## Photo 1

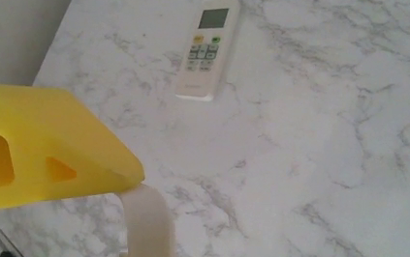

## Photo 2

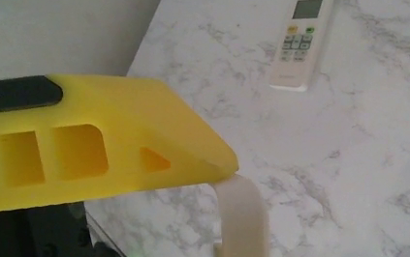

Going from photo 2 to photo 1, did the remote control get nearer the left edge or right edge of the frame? left edge
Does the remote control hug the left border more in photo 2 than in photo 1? no
